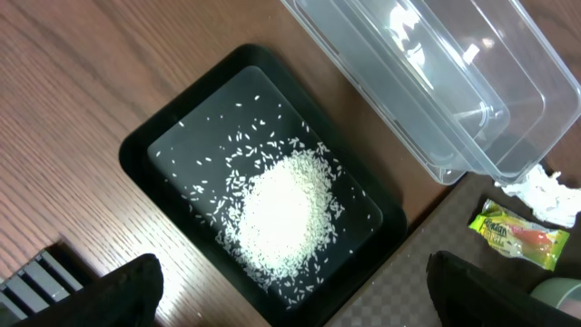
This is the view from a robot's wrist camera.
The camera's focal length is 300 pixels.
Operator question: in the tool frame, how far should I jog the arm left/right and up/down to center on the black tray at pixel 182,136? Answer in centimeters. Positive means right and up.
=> (-12.2, -4.4)
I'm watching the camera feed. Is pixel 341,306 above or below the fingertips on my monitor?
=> below
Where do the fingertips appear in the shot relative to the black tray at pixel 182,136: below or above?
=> below
